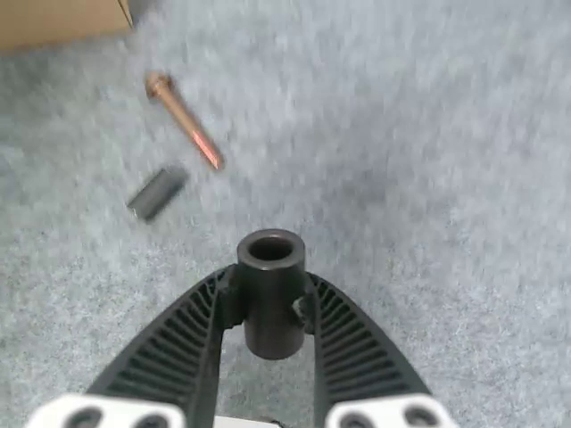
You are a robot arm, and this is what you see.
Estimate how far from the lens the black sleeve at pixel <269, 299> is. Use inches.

4.7

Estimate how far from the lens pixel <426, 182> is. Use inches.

11.4

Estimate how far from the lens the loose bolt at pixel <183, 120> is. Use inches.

10.6

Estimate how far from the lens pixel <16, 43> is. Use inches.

10.6

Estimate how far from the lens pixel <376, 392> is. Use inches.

3.3

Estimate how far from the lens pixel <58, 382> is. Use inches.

9.4

